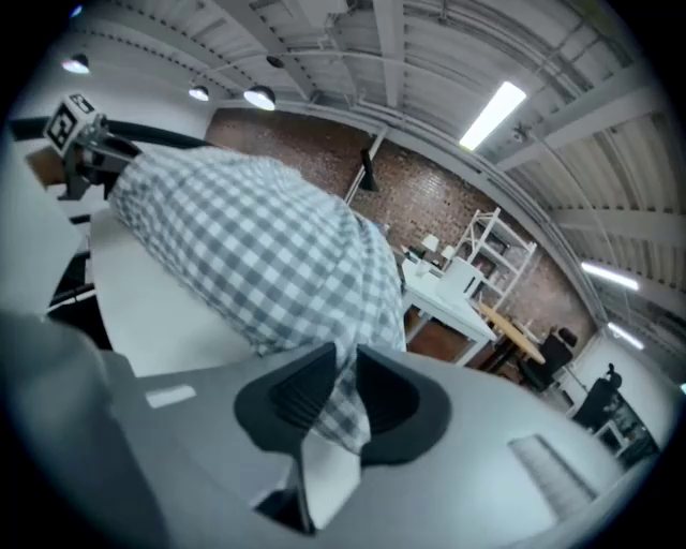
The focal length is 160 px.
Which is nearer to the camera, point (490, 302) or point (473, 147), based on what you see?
point (473, 147)

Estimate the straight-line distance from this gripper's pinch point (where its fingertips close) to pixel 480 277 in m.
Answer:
0.986

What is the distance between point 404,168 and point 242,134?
4.245 metres

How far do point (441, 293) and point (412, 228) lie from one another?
219.6 cm

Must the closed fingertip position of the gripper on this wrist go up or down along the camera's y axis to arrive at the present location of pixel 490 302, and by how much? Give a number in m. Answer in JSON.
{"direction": "down", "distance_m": 0.655}

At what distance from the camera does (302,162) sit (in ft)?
9.726

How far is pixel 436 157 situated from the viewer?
89.32 inches

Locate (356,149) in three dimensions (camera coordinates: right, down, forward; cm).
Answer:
(21.7, -219.7, 263.9)

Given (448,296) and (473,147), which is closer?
(448,296)

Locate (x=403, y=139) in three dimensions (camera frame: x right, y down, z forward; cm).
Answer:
(103.8, -224.9, 233.9)

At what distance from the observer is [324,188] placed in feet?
9.781

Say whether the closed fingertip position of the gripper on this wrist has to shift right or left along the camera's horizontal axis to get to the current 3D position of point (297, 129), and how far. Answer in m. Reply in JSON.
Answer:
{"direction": "left", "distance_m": 1.019}

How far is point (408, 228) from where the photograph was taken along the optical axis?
2726mm

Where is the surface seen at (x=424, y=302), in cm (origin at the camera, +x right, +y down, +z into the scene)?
(37.2, 16.7, 69.8)

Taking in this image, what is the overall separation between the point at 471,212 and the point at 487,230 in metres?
0.710

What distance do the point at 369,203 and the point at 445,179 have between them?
1.429 metres

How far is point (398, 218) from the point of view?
107.76 inches

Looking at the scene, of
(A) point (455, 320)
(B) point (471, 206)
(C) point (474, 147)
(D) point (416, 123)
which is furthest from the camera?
(B) point (471, 206)

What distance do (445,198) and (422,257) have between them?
1.279 m

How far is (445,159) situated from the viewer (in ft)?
7.335

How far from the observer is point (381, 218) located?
2.821 meters

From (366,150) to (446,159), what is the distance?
8.494 feet

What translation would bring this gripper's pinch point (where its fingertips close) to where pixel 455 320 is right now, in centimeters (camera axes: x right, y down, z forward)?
(54.3, 20.5, 57.3)

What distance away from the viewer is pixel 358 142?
8.501 feet

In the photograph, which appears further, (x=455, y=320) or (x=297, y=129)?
(x=297, y=129)

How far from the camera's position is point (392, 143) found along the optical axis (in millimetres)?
2434

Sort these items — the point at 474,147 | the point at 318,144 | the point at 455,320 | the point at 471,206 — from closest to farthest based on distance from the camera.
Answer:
the point at 455,320, the point at 474,147, the point at 471,206, the point at 318,144
